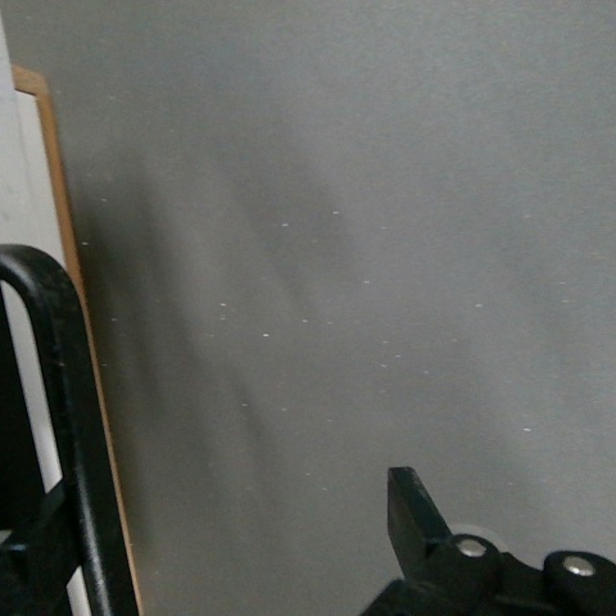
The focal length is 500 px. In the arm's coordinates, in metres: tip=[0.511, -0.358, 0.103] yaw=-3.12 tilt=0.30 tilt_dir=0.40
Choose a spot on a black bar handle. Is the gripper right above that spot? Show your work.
Black bar handle: at (67, 386)
Spot straight below the gripper: (314, 389)
Offset right in the image ~ -0.028 m
Offset up in the image ~ 0.054 m
Image right, in the arm's axes = (cos(yaw), sin(yaw)) = (cos(-3.12), sin(-3.12)) = (-1.000, -0.022)
Image up, in the arm's axes = (-sin(yaw), cos(yaw)) = (0.022, -1.000)
Move = offset right * image right + offset up * image up = -0.028 * (-1.000, -0.022) + 0.054 * (0.022, -1.000) = (0.029, -0.053) m
Goal = tip + move = (0.511, -0.358) + (0.029, -0.053) = (0.540, -0.411) m
Length of the move = sqrt(0.029**2 + (-0.053)**2) = 0.060 m
Lined up (within 0.02 m)? 0.060 >= 0.02, so no
